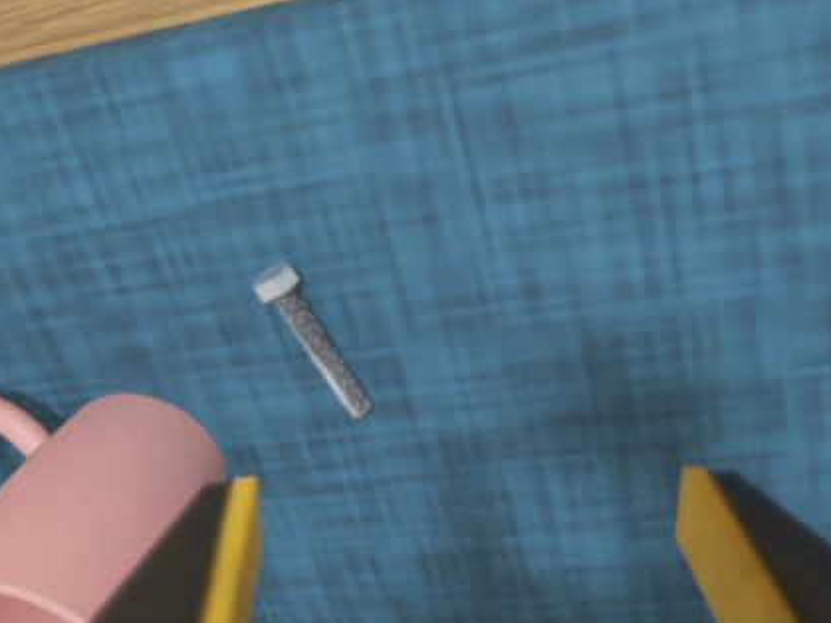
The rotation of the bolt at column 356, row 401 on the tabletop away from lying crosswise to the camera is 61 deg.
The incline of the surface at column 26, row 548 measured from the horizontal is 89 deg.
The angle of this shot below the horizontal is 58 deg.
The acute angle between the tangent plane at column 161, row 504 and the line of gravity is 4 deg.
